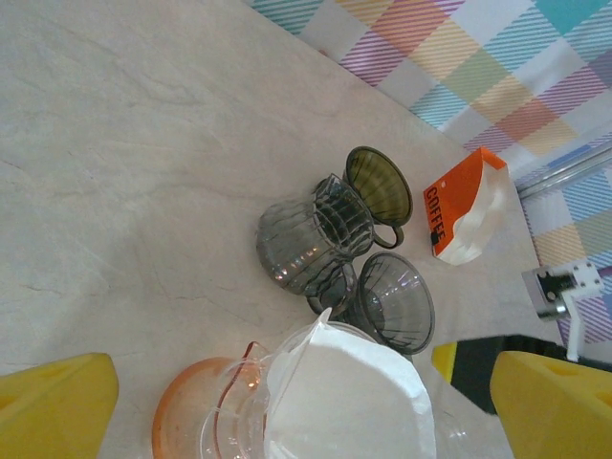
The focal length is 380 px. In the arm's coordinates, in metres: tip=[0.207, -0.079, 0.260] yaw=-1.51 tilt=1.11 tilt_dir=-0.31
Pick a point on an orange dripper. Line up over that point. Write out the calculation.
Orange dripper: at (206, 421)
Going straight down, the gripper lands at: (101, 423)
Error right in the picture: about 0.078 m
Error up in the picture: about 0.004 m
Picture right, in the arm's axes = (cos(yaw), sin(yaw)) = (cos(-1.51), sin(-1.51)) = (0.061, -0.998)
Picture up, in the arm's axes = (-sin(yaw), cos(yaw)) = (0.998, 0.061)
Move = error right * picture right + error up * picture up = 0.078 * (0.061, -0.998) + 0.004 * (0.998, 0.061) = (0.009, -0.078) m
Goal = tip + move = (0.207, -0.079) + (0.009, -0.078) = (0.216, -0.157) m
Distance to move = sqrt(0.009^2 + (-0.078)^2) = 0.079 m
Already lined up (within 0.02 m)? 0.079 >= 0.02, so no
